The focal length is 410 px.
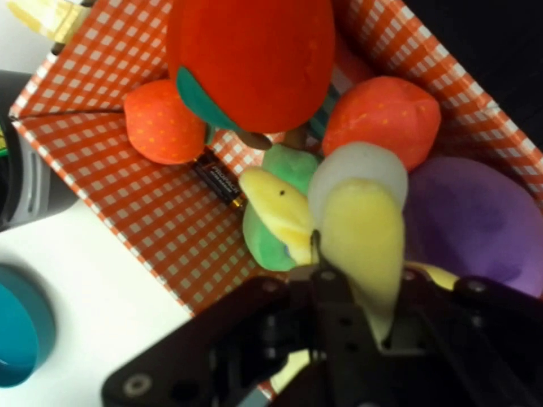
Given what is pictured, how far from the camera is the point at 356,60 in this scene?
0.742ft

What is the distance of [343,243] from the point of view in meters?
0.13

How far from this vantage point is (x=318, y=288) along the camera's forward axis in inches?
4.75

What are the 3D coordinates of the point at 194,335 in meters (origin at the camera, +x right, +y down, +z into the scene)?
(-0.018, 0.032, 0.099)

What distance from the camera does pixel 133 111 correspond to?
256mm

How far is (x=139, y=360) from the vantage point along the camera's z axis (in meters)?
0.09

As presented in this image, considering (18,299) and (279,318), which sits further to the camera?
(18,299)

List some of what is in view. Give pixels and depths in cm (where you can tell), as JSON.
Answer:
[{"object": "black pot", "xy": [29, 164], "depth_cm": 25.3}, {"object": "green plush", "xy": [266, 242]}, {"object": "red-checked carton box", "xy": [126, 198], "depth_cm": 24.7}, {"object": "banana plush toy", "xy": [364, 225], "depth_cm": 12.9}, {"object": "purple plush", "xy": [472, 220], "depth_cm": 19.1}, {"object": "black battery", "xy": [220, 177], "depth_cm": 30.5}]

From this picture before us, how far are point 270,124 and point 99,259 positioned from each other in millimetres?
240

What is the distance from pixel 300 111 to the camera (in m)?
0.18

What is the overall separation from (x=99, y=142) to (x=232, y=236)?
10.7cm

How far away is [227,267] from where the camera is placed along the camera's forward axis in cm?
27.0

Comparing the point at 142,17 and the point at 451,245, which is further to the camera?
the point at 142,17

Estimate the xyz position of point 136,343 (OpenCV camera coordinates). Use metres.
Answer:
(-0.120, 0.125, 0.368)

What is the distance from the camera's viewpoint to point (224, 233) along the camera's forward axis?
0.29 meters

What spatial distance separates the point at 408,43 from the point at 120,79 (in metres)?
0.17

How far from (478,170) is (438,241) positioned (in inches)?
1.53

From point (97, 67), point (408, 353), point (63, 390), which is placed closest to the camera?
point (408, 353)
